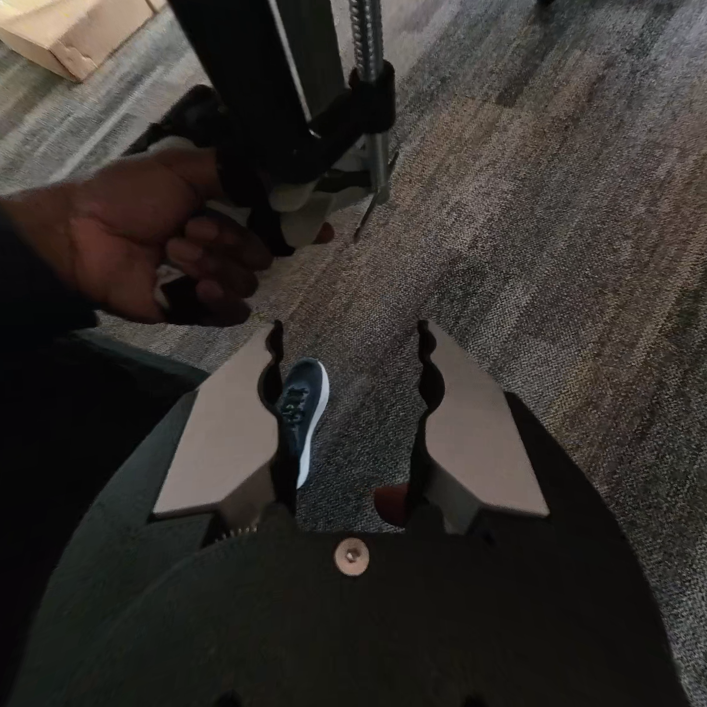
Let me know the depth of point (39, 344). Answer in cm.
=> 19.9 centimeters
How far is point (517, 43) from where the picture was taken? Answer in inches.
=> 37.3 inches
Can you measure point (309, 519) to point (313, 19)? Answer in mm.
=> 1041 millimeters
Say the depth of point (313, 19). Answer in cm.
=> 59.5 centimeters
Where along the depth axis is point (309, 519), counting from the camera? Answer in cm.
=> 66.0 centimeters
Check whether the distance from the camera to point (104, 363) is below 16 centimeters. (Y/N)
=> N
